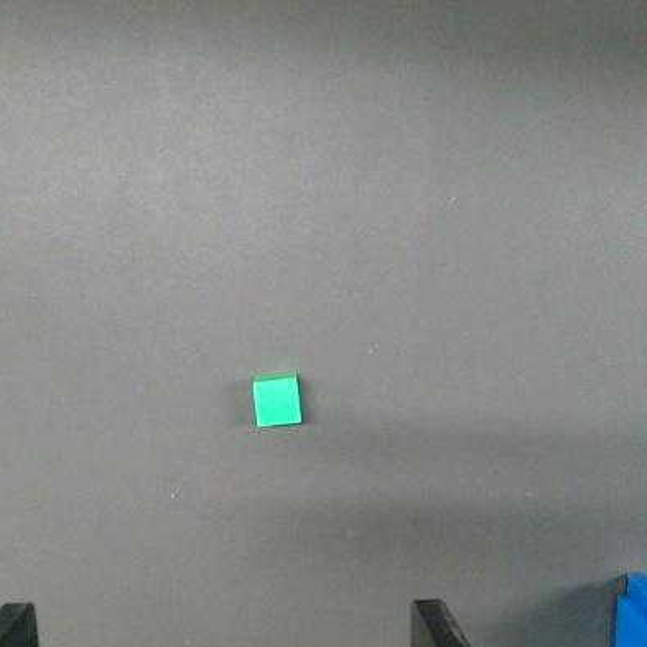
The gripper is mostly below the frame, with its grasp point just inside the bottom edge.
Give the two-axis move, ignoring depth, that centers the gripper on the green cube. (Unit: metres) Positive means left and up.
-0.018, 0.033

